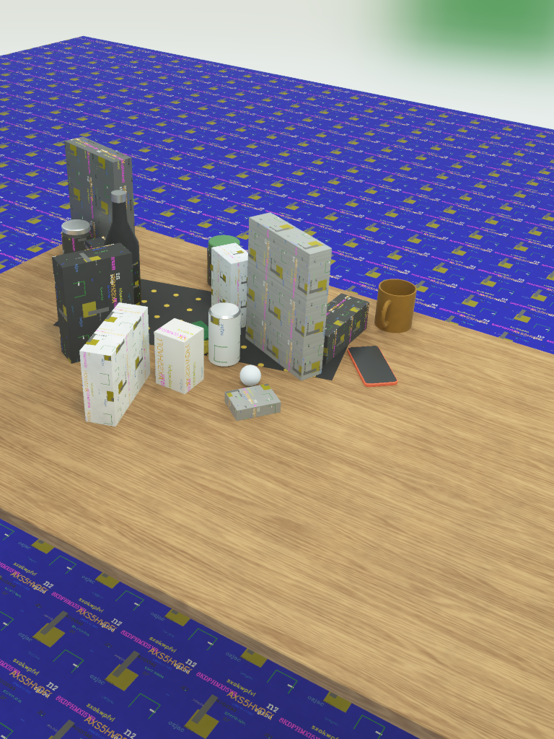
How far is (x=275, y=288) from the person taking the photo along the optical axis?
5.905ft

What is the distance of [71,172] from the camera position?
2195mm

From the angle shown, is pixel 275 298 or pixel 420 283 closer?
pixel 275 298

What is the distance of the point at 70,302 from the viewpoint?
176.6cm

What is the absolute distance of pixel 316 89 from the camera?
6.523m

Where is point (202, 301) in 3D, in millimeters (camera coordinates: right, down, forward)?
(-177, -161, 2094)

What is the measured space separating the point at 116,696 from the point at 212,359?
82.4 centimetres

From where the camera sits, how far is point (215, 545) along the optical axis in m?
1.407

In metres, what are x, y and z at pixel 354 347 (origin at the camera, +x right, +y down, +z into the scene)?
(0.169, -0.048, 1.930)

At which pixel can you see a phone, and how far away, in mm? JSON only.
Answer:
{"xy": [371, 366], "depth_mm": 1867}

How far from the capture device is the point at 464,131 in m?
5.799

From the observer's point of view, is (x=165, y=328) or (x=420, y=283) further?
(x=420, y=283)

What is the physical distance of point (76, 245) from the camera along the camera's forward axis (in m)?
2.162

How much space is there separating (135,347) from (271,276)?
12.36 inches

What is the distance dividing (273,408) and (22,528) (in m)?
0.520

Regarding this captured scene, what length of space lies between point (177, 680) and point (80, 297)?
0.937 meters

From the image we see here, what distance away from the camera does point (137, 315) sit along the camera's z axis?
170.2cm

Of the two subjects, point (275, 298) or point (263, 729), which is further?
point (263, 729)
